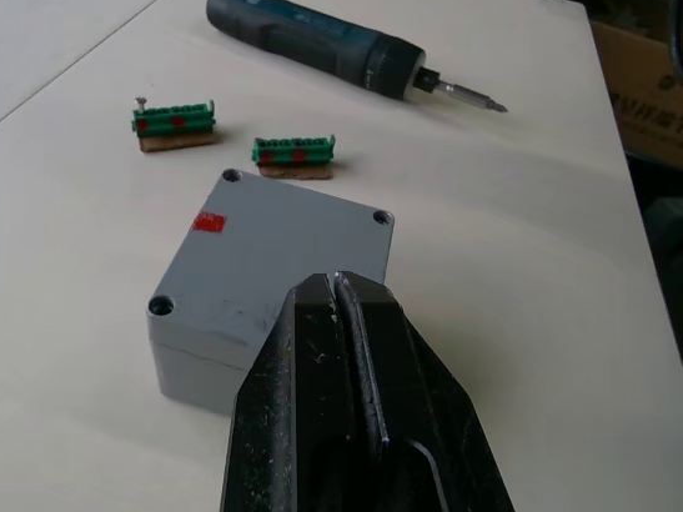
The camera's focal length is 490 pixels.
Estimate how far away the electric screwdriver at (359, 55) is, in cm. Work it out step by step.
Physical size: about 22.9 cm
Opposite edges: (207, 1), (505, 107)
Size in the image = sqrt((505 - 207)^2 + (107 - 1)^2) = 316 px
Distance from the camera = focal length * physical size / size in the image = 490 * 22.9 / 316 = 35.5 cm
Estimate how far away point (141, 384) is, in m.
0.186
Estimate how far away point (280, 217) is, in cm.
18.4
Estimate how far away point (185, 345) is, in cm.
15.5
